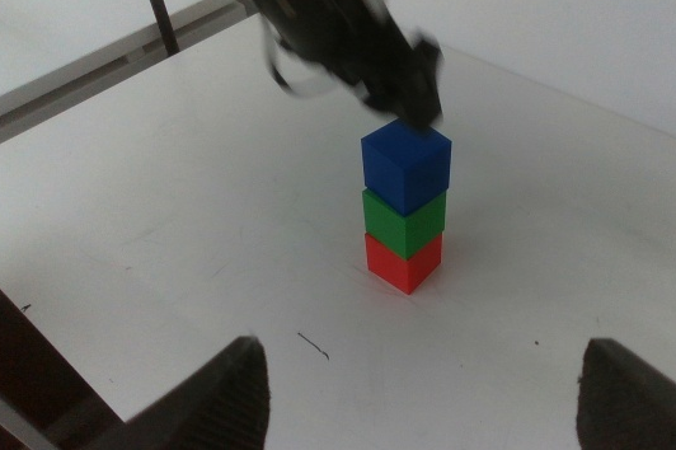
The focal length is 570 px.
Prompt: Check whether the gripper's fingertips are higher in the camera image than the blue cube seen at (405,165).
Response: no

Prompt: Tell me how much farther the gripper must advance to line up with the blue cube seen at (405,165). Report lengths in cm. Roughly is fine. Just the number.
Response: 30

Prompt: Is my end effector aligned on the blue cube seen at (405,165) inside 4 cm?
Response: yes

